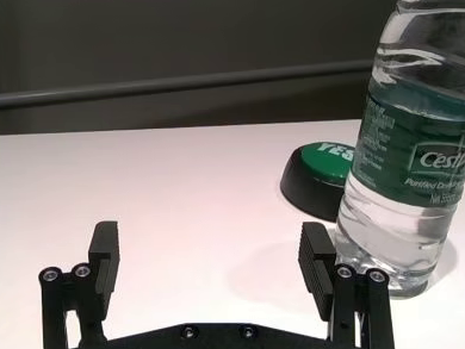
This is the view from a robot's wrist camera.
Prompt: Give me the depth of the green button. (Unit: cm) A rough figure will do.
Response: 38 centimetres

